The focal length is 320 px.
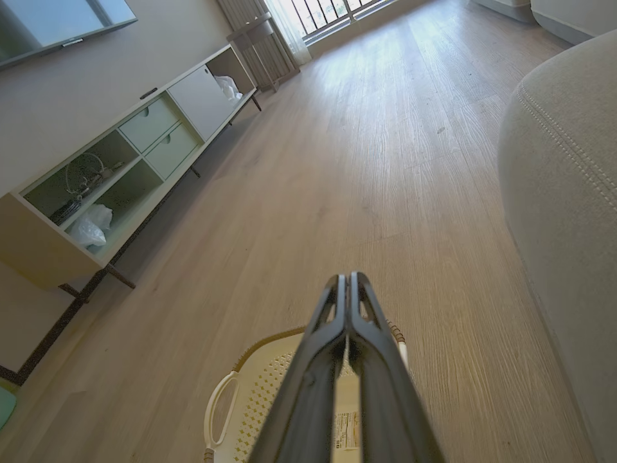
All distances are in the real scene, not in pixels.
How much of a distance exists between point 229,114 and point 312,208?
1355 millimetres

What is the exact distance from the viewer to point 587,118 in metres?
0.25

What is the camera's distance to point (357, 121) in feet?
4.87

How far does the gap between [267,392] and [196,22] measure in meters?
2.98

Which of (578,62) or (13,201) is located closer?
(578,62)

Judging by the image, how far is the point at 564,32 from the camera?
94.4cm

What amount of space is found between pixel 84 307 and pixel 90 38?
56.50 inches

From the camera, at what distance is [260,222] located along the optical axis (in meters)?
1.22

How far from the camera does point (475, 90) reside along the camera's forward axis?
1134 mm

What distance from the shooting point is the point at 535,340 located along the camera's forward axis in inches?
18.12

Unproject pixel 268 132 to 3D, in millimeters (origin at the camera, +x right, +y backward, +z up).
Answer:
(-249, -2040, 622)

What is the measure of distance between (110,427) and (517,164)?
1.06 metres

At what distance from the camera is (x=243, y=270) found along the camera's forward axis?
1030mm

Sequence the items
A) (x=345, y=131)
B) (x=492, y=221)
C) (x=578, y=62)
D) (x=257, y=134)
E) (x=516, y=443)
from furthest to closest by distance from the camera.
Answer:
1. (x=257, y=134)
2. (x=345, y=131)
3. (x=492, y=221)
4. (x=516, y=443)
5. (x=578, y=62)

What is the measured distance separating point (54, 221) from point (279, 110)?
1.53m

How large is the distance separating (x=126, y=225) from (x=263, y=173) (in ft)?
2.02

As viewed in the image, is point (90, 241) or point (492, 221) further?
point (90, 241)

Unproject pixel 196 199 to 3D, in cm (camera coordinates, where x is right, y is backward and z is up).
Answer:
(-59.7, -178.4, 17.1)

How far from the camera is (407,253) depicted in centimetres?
72.6

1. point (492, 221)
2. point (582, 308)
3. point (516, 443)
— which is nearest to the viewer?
point (582, 308)

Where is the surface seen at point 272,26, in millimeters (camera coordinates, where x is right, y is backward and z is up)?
(-320, -2839, 1818)

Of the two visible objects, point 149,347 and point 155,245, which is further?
point 155,245

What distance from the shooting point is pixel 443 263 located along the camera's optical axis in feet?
2.15
